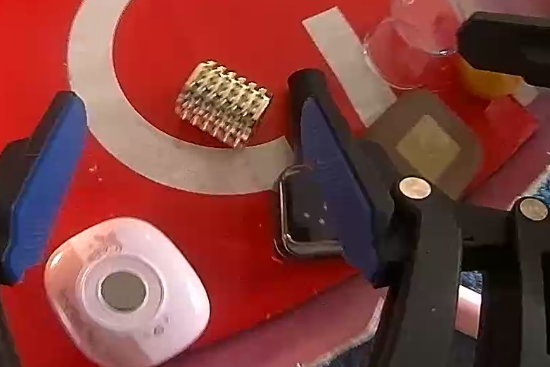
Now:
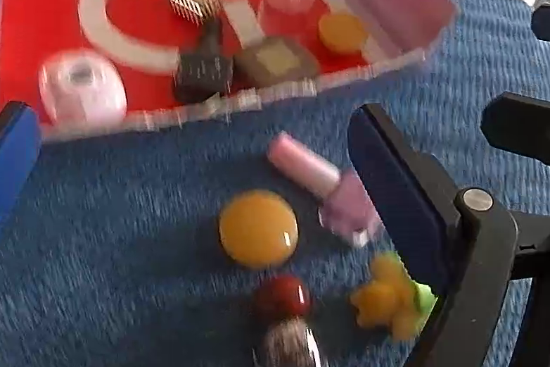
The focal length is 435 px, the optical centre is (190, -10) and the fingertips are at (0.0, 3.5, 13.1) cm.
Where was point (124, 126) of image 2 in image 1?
out of view
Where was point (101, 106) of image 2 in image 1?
[174, 341]
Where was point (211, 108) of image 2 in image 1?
[370, 320]
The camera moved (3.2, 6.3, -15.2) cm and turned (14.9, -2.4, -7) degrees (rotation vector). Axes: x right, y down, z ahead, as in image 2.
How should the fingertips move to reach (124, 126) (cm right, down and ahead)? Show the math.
Match in image 1: out of view, so can't triangulate
Depth by eye ≈ 19.6 cm
Right of the camera ≈ -3.1 cm
Down from the camera ≈ 6.4 cm
Offset = (right, down, depth) − fingertips = (-3.1, 6.4, 19.6) − (0.0, 3.5, 13.1) = (-3.1, 2.9, 6.5) cm
Between the fingers? no
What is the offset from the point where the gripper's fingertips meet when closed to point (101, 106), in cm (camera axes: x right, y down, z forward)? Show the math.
Match in image 1: (174, 341)
Lens distortion: too large to triangulate
Depth by eye ≈ 22.1 cm
Right of the camera ≈ -4.7 cm
Down from the camera ≈ 6.1 cm
Offset = (right, down, depth) − fingertips = (-4.7, 6.1, 22.1) − (0.0, 3.5, 13.1) = (-4.7, 2.6, 9.0) cm
Between the fingers? no
